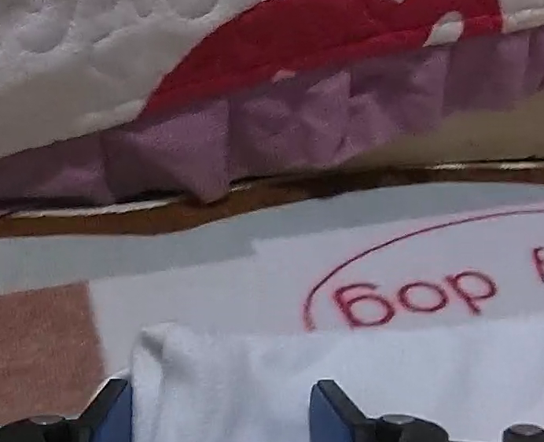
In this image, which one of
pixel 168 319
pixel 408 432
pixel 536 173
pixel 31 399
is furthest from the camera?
pixel 536 173

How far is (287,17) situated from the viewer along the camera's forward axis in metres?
0.250

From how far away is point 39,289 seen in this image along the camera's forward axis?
220 millimetres

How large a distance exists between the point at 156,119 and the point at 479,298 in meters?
0.165

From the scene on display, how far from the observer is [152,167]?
267mm

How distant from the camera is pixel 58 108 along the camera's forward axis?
235 mm

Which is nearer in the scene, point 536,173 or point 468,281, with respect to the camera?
point 468,281

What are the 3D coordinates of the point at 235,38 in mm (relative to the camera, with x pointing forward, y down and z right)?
(247, -80, -15)

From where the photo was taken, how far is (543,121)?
1.135ft

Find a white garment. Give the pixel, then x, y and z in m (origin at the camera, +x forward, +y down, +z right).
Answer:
(486, 392), at (0.173, 0.053, 0.069)

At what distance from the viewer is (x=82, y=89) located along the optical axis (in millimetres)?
234

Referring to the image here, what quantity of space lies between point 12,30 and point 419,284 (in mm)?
202

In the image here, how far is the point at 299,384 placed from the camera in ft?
0.570

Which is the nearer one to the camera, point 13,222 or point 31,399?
point 31,399

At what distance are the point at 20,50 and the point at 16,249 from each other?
8.5cm

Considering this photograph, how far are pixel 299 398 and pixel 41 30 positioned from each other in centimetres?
16.9

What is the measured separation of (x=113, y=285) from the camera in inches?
8.98

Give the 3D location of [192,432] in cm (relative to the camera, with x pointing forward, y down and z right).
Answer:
(15.0, 5.7, -2.1)
